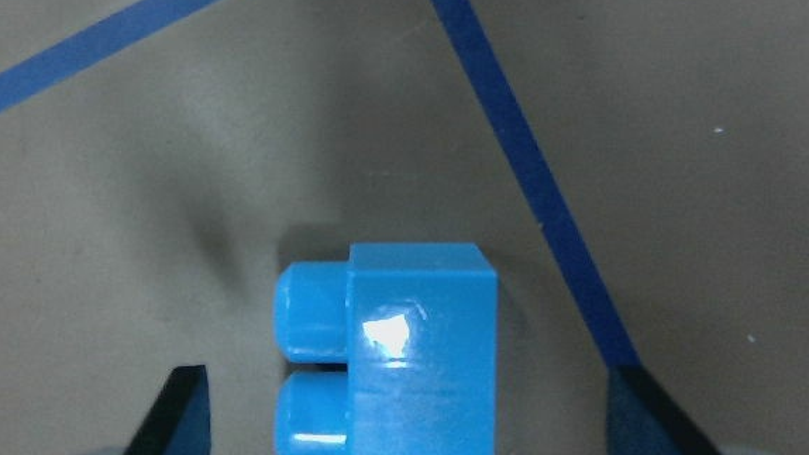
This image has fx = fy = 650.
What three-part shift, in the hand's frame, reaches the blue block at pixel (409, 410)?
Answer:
1 millimeter left, 4 millimeters down, 9 millimeters back
